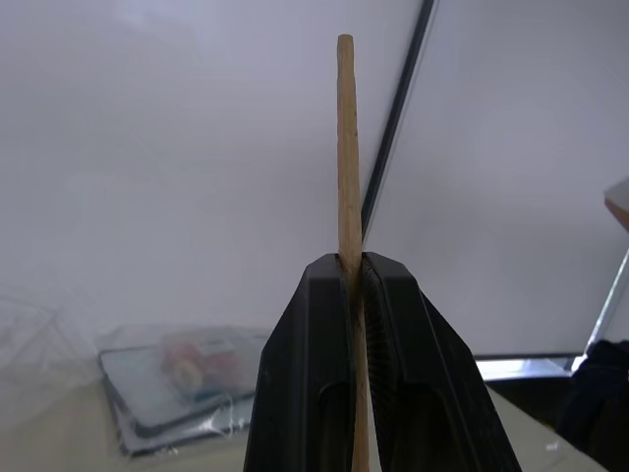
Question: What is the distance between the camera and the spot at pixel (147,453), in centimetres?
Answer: 42.2 cm

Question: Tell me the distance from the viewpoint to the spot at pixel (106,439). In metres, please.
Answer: 0.429 m

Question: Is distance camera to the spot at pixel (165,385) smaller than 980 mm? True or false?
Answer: true

